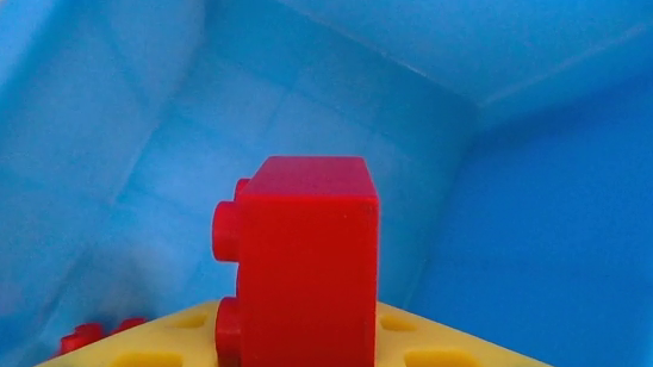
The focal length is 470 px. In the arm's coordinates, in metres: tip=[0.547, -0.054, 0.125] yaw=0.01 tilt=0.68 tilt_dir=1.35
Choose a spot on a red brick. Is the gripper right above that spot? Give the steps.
Red brick: at (305, 271)
Going straight down, the gripper lands at: (293, 327)
Error right in the picture ~ -0.005 m (measured in the arm's xy plane; from this camera angle, the point appears right of the landing spot)
Error up in the picture ~ 0.012 m
Picture right, in the arm's axes = (cos(yaw), sin(yaw)) = (cos(0.01), sin(0.01)) = (1.000, 0.010)
Picture up, in the arm's axes = (-sin(yaw), cos(yaw)) = (-0.010, 1.000)
Move = error right * picture right + error up * picture up = -0.005 * (1.000, 0.010) + 0.012 * (-0.010, 1.000) = (-0.005, 0.012) m
New position = tip + move = (0.547, -0.054) + (-0.005, 0.012) = (0.542, -0.042) m
Length of the move = sqrt((-0.005)**2 + 0.012**2) = 0.013 m
Lined up (within 0.02 m)? 0.013 < 0.02, so yes
